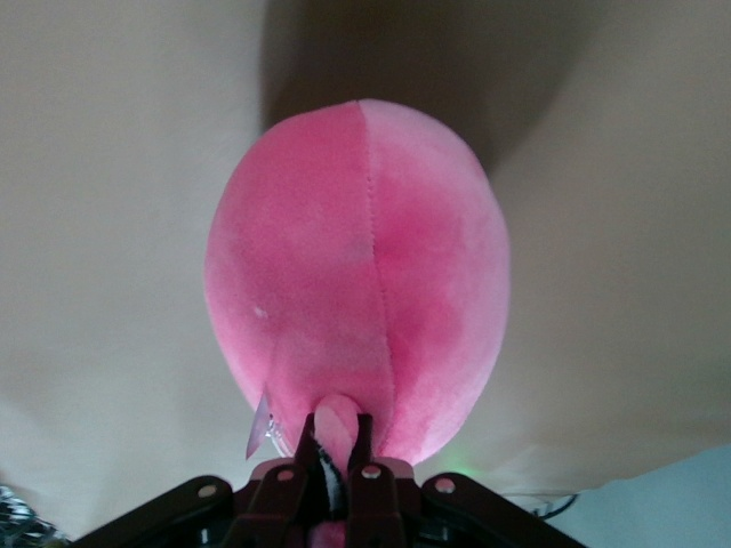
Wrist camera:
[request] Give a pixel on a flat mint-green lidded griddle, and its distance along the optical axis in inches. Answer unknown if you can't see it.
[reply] unknown
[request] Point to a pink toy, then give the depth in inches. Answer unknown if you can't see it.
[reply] column 360, row 274, 6.5in
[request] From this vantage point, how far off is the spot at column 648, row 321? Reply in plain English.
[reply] 17.0in or so.
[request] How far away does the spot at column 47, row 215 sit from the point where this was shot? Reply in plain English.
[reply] Depth: 11.8in.
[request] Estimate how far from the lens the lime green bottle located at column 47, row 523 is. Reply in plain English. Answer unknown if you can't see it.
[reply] unknown
